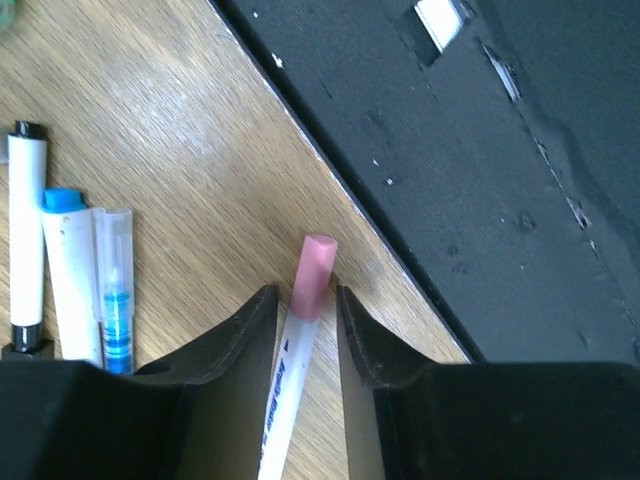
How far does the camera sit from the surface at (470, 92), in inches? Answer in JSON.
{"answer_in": 5.3}
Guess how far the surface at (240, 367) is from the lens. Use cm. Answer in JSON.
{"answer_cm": 8.3}
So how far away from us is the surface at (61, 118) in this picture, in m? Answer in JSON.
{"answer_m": 0.130}
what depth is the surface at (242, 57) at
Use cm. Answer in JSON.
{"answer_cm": 12.9}
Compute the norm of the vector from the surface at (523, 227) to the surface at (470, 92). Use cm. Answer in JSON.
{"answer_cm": 5.6}
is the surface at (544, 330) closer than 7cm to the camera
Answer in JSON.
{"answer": false}
